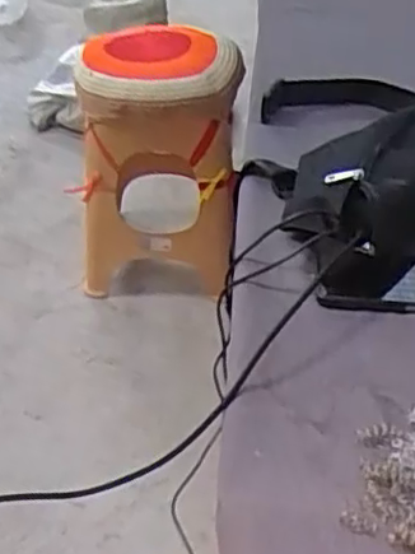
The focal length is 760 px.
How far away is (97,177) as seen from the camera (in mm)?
1611

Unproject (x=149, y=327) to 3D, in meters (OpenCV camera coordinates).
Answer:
(-0.139, 0.123, 1.823)

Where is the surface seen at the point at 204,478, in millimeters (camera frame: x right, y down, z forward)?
(-6, 363, 1343)

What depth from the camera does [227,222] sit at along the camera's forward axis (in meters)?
1.65

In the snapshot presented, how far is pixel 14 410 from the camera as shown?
1532 millimetres

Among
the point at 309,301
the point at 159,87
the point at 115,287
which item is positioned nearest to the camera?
the point at 309,301

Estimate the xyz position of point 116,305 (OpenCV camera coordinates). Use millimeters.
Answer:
(-214, 67, 1798)

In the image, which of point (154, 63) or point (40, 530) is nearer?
point (40, 530)

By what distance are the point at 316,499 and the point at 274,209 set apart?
422mm

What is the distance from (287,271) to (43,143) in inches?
69.46

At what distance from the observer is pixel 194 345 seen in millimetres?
1819

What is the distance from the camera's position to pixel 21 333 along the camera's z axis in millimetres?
1641

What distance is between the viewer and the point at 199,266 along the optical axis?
1.75 meters

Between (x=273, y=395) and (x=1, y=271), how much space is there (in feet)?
4.51

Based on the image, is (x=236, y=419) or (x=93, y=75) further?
(x=93, y=75)

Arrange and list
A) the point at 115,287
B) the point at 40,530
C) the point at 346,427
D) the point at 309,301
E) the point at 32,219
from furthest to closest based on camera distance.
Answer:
the point at 32,219, the point at 115,287, the point at 40,530, the point at 309,301, the point at 346,427

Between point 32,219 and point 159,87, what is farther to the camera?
point 32,219

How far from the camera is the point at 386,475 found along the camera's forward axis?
1.771 feet

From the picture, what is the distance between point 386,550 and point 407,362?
0.21 metres

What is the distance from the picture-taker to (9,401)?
154.6 centimetres

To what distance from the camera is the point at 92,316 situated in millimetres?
1738

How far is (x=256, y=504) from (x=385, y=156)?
401 millimetres

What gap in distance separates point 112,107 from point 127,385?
0.55 m
